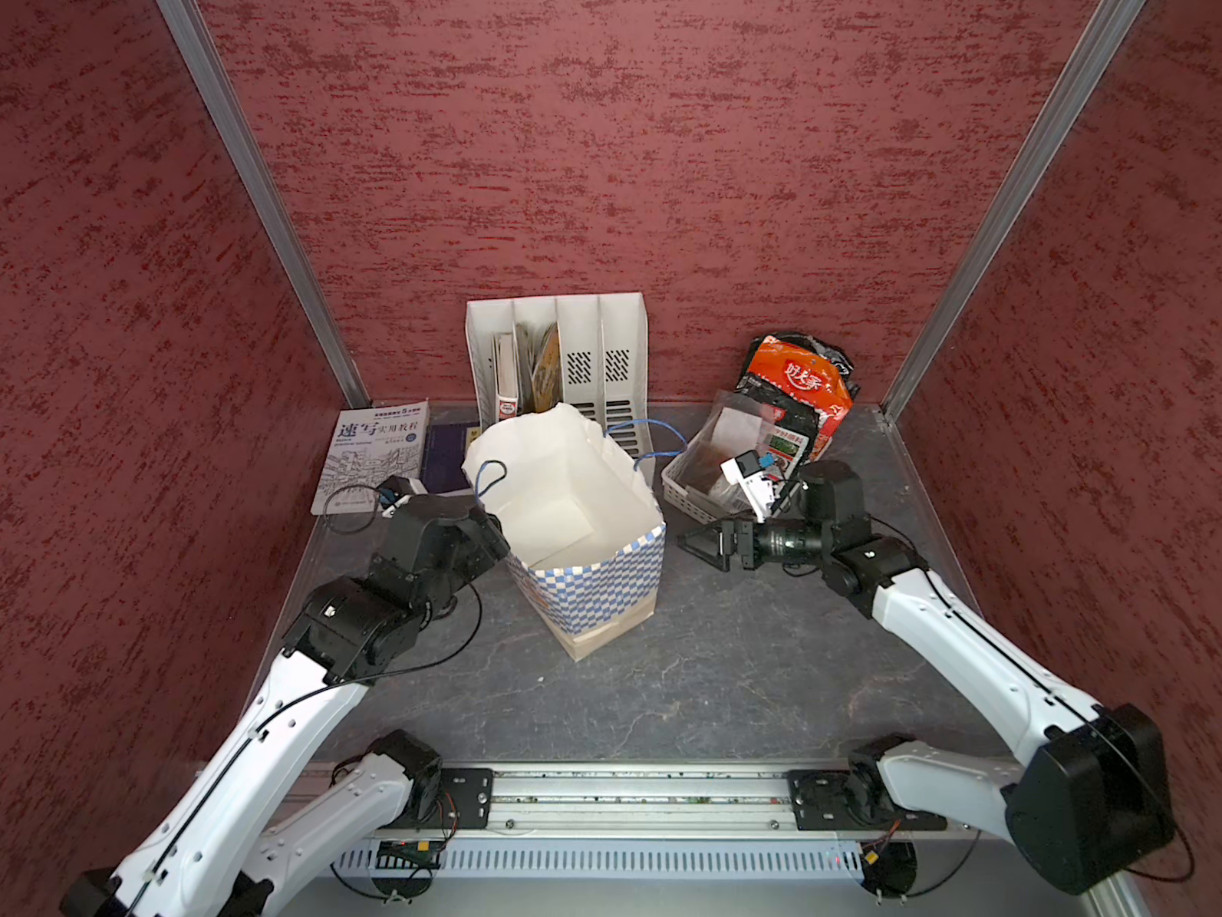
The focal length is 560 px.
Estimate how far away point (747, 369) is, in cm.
106.3
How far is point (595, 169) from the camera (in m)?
0.870
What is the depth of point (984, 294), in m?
0.980
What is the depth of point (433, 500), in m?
0.533
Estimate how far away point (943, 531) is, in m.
1.093
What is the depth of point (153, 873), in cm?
37.4
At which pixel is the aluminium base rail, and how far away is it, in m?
(523, 801), 0.766 m
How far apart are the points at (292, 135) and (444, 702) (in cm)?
88.8
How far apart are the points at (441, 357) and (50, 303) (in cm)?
65.3
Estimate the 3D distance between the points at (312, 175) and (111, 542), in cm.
61.0
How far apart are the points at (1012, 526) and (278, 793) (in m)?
1.051
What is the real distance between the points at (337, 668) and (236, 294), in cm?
69.0
